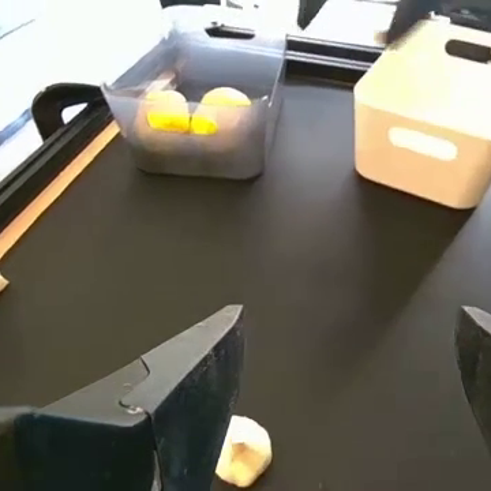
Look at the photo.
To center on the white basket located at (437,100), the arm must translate right.
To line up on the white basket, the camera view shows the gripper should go up.
